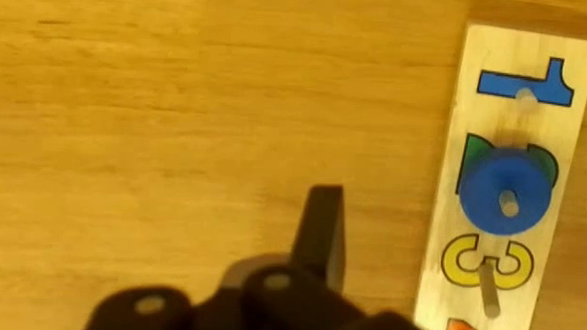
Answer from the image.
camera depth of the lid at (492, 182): 28.3 centimeters.
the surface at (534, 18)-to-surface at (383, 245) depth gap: 5.0 centimeters.
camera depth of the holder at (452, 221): 30.2 centimeters.
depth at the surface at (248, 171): 31.4 centimeters.
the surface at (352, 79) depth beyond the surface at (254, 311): 18.0 centimeters.
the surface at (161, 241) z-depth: 33.3 centimeters.
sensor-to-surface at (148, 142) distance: 31.5 centimeters.
